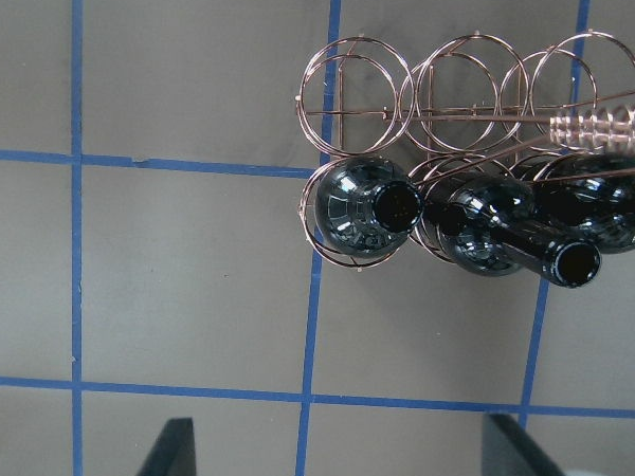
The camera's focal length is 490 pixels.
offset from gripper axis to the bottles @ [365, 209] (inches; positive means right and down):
(0.9, -2.7)
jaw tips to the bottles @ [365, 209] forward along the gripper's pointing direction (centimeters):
10.0
